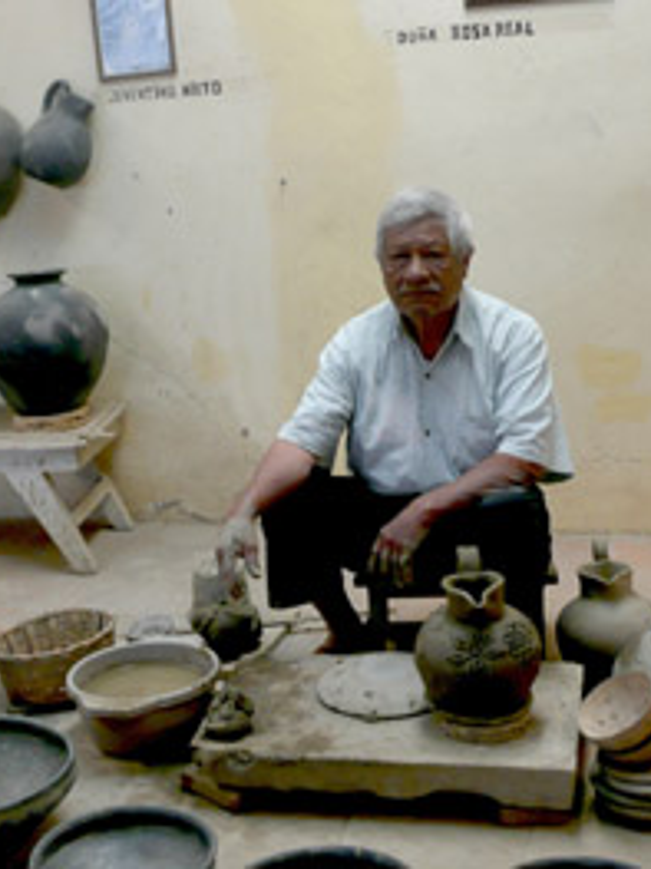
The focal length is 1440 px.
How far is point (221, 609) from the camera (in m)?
2.95
